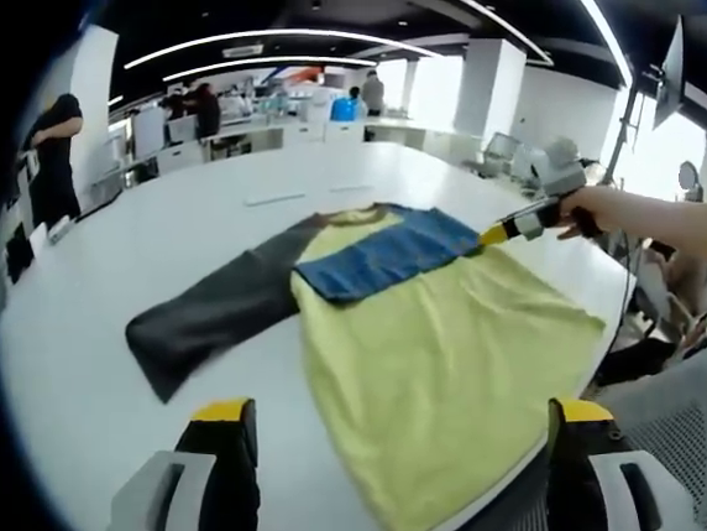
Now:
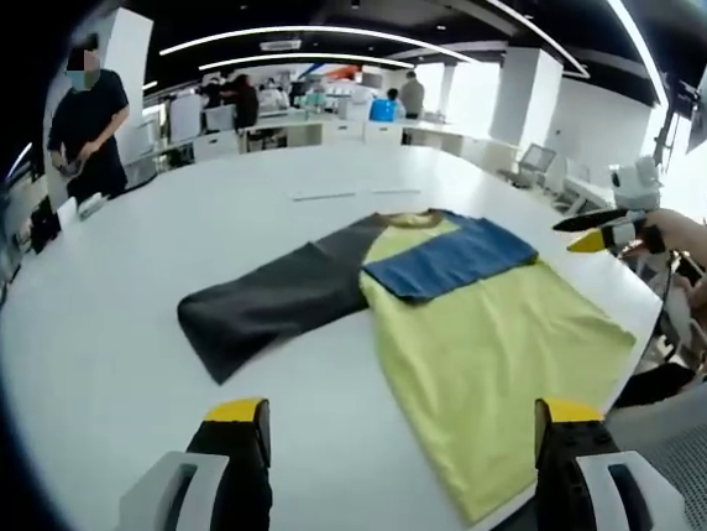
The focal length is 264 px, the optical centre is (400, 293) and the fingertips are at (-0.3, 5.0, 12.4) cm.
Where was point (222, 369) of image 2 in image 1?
[165, 387]
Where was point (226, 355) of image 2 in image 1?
[169, 373]
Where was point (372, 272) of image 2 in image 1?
[303, 275]
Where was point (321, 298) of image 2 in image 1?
[255, 307]
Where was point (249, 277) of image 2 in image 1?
[190, 292]
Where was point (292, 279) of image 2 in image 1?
[229, 289]
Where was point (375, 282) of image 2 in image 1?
[305, 285]
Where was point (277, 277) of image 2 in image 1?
[215, 289]
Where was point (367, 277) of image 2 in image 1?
[298, 281]
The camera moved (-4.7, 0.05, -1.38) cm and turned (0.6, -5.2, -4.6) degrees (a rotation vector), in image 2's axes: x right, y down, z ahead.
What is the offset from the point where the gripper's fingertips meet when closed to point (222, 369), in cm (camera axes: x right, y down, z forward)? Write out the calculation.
Same point in image 1: (165, 387)
Lens distortion: too large to triangulate
Estimated depth ≈ 17.7 cm
Right of the camera ≈ -14.9 cm
Down from the camera ≈ 6.3 cm
Offset = (right, down, depth) − fingertips = (-14.9, 6.3, 17.7) − (-0.3, 5.0, 12.4) = (-14.6, 1.3, 5.3) cm
Is that point where the fingertips would close? no
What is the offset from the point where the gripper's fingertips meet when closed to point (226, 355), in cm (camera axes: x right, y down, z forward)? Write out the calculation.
Same point in image 1: (169, 373)
Lens distortion: too large to triangulate
Estimated depth ≈ 18.3 cm
Right of the camera ≈ -14.6 cm
Down from the camera ≈ 5.3 cm
Offset = (right, down, depth) − fingertips = (-14.6, 5.3, 18.3) − (-0.3, 5.0, 12.4) = (-14.3, 0.3, 5.9) cm
Is that point where the fingertips would close? no
